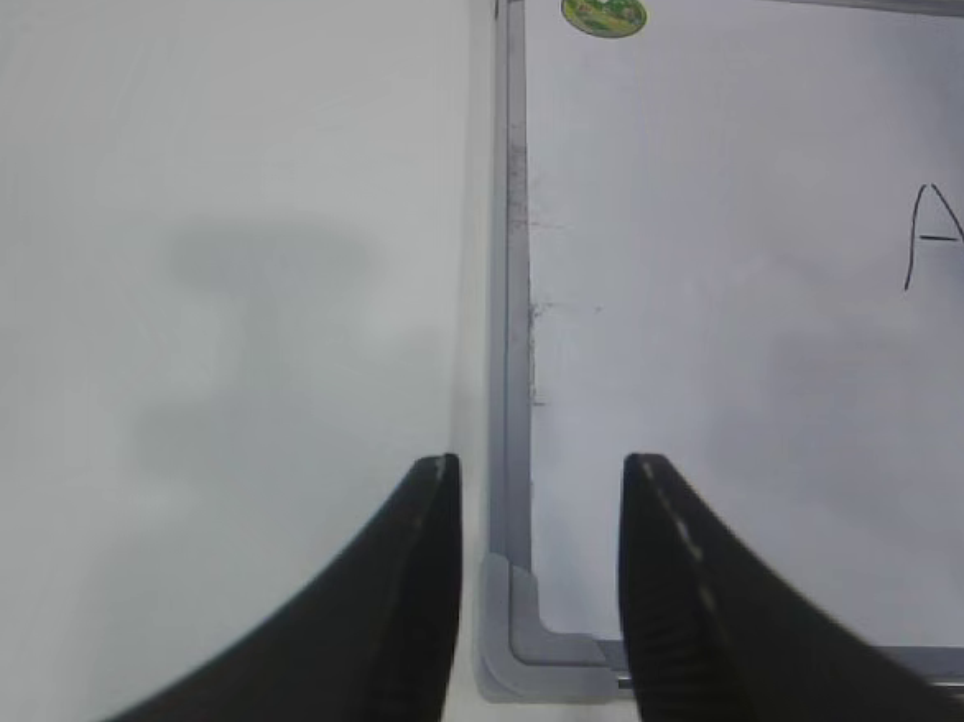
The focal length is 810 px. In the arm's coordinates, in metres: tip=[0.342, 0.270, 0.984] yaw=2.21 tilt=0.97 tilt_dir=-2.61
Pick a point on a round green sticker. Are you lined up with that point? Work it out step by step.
Round green sticker: at (601, 10)
Where the gripper would land if lowered vertically: (448, 695)
Error right in the picture ≈ 0.065 m
Error up in the picture ≈ 0.368 m
Picture right, in the arm's axes = (cos(yaw), sin(yaw)) = (cos(2.21), sin(2.21)) = (-0.597, 0.803)
Picture up, in the arm's axes = (-sin(yaw), cos(yaw)) = (-0.803, -0.597)
Move = error right × picture right + error up × picture up = 0.065 × (-0.597, 0.803) + 0.368 × (-0.803, -0.597) = (-0.334, -0.168) m
Target = tip + move = (0.342, 0.270) + (-0.334, -0.168) = (0.008, 0.102) m
Length of the move = √((-0.334)² + (-0.168)²) = 0.374 m
Lined up (within 0.02 m)? 0.374 ≥ 0.02, so no
